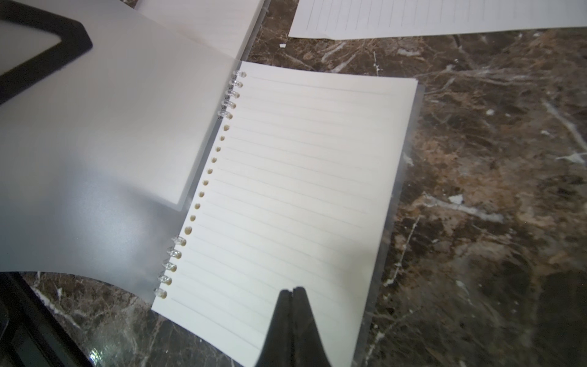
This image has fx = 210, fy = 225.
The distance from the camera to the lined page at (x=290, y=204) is 151 millimeters.
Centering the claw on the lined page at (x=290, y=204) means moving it 2 millimeters to the left and 7 millimeters up.
